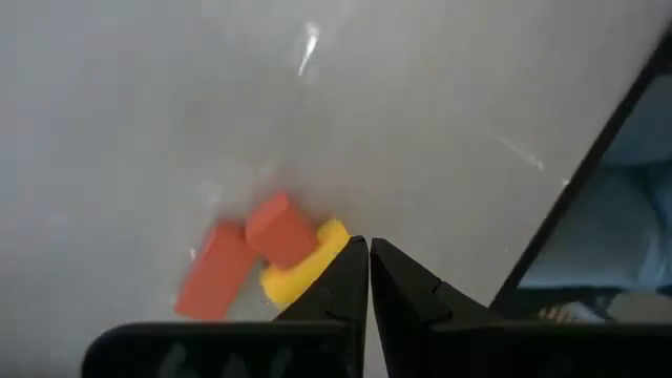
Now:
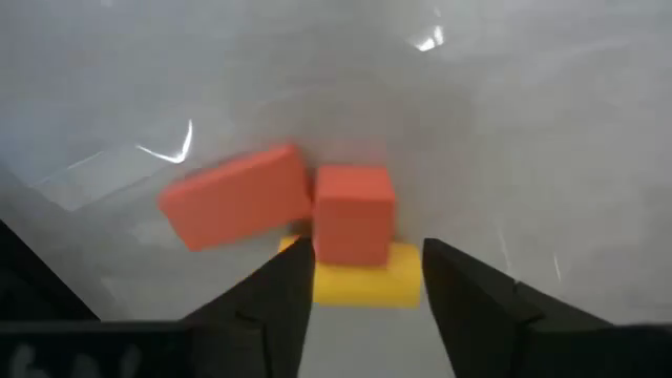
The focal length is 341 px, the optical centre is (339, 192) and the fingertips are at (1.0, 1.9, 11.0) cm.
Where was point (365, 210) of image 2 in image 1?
[278, 222]
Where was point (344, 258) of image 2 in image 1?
[290, 260]
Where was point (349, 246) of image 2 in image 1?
[288, 247]
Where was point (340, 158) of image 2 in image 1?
[254, 204]
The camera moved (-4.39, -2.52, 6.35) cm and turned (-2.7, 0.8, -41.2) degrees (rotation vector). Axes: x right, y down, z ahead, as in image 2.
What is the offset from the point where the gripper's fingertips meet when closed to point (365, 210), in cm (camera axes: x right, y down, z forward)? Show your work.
Same point in image 1: (278, 222)
Lens distortion: small
Without the rotation = (278, 222) rotated by (2.7, -0.8, 41.2) degrees = (274, 158)
Disparity in x = 274 - 365 = -91 px
Pixels from centre = 274 - 339 = -65 px
Depth = (focal length * move right - pixels from centre * move ahead) / disparity = (341 * (-4.39) - (-65) * 6.35) / (-91) = (-1496.99 - (-412.75)) / (-91) = -1084.24 / (-91) = 11.9 cm
Right of the camera = (x - centre x) * depth / focal length = (365 - 339) * 11.9 / 341 = 0.9 cm
Down from the camera = (y - centre y) * depth / focal length = (210 - 192) * 11.9 / 341 = 0.6 cm
Offset = (right, down, depth) - fingertips = (0.9, 0.6, 11.9) - (1.0, 1.9, 11.0) = (-0.1, -1.3, 0.9) cm
Between the fingers? maybe
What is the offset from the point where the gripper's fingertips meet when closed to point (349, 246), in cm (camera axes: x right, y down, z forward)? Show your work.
Same point in image 1: (288, 247)
Lens distortion: small
Without the rotation = (288, 247) rotated by (2.7, -0.8, 41.2) degrees = (266, 183)
Disparity in x = 266 - 349 = -83 px
Pixels from centre = 266 - 339 = -73 px
Depth = (focal length * move right - pixels from centre * move ahead) / disparity = (341 * (-4.39) - (-73) * 6.35) / (-83) = (-1496.99 - (-463.55)) / (-83) = -1033.44 / (-83) = 12.5 cm
Right of the camera = (x - centre x) * depth / focal length = (349 - 339) * 12.5 / 341 = 0.4 cm
Down from the camera = (y - centre y) * depth / focal length = (246 - 192) * 12.5 / 341 = 2.0 cm
Offset = (right, down, depth) - fingertips = (0.4, 2.0, 12.5) - (1.0, 1.9, 11.0) = (-0.6, 0.1, 1.5) cm
Between the fingers? maybe
